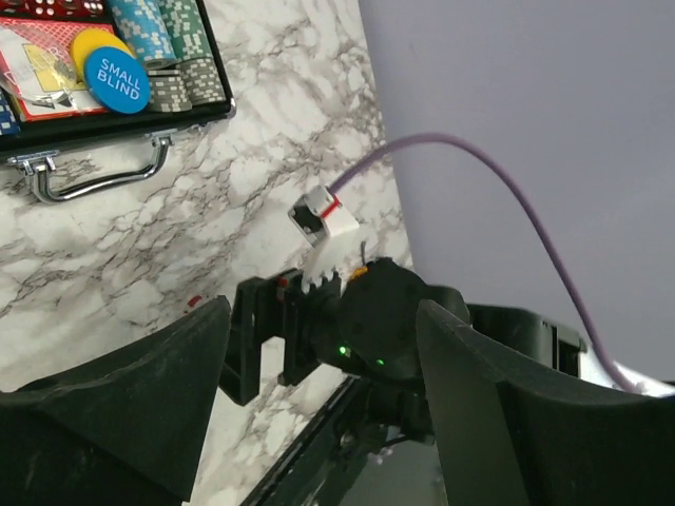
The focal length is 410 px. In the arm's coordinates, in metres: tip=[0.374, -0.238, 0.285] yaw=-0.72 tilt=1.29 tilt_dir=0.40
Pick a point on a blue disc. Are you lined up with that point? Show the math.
Blue disc: at (118, 81)
Where the gripper would land, going straight down: (25, 318)
Offset right in the image ≈ 0.025 m
Offset up in the image ≈ 0.183 m
Image right, in the arm's axes = (cos(yaw), sin(yaw)) = (cos(-0.72), sin(-0.72)) = (0.752, -0.659)
Image up, in the arm's axes = (-sin(yaw), cos(yaw)) = (0.659, 0.752)
Move = offset right * image right + offset up * image up = 0.025 * (0.752, -0.659) + 0.183 * (0.659, 0.752) = (0.139, 0.121) m
New position = tip + move = (0.374, -0.238) + (0.139, 0.121) = (0.513, -0.117) m
Distance to move = sqrt(0.139^2 + 0.121^2) = 0.184 m
Lined up (within 0.02 m)? 0.184 >= 0.02, so no
